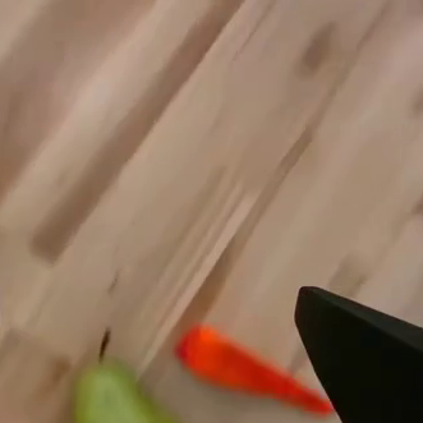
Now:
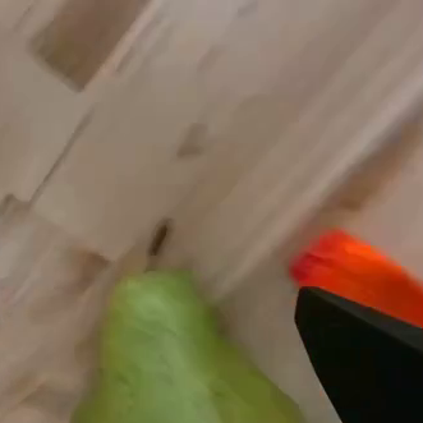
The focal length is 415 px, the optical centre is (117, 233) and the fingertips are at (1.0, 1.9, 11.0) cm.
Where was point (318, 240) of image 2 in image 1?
[189, 333]
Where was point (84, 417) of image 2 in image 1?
out of view
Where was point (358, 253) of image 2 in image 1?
[212, 338]
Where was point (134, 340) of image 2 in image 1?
[99, 408]
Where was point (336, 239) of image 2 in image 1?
[199, 330]
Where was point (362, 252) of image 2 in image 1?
[214, 336]
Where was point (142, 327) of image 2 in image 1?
[102, 399]
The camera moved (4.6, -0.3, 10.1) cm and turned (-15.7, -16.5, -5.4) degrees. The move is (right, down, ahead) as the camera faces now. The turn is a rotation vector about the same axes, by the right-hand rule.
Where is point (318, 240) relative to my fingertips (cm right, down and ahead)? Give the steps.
Same point in image 1: (189, 333)
Lens distortion: small
Corrected for the turn = (189, 333) rotated by (15.7, 16.5, 5.4) degrees = (313, 233)
Disparity in y = 233 − 240 = -7 px, too small to triangulate
Estimated depth ≈ 16.2 cm
Right of the camera = (x − centre x) × depth / focal length = (318 − 117) × 16.2 / 415 = 7.8 cm
Down from the camera = (y − centre y) × depth / focal length = (240 − 233) × 16.2 / 415 = 0.3 cm
Offset = (right, down, depth) − fingertips = (7.8, 0.3, 16.2) − (1.0, 1.9, 11.0) = (6.8, -1.6, 5.2) cm
Would the fingertips close on that exact spot? no
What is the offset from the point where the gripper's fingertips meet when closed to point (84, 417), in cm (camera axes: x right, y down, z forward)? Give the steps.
Same point in image 1: out of view, so can't triangulate
Estimated depth ≈ 17.9 cm
Right of the camera = (x − centre x) × depth / focal length = (84 − 117) × 17.9 / 415 = -1.4 cm
Down from the camera = (y − centre y) × depth / focal length = (417 − 233) × 17.9 / 415 = 7.9 cm
Offset = (right, down, depth) − fingertips = (-1.4, 7.9, 17.9) − (1.0, 1.9, 11.0) = (-2.4, 6.0, 6.9) cm
Would the fingertips close on that exact spot? no
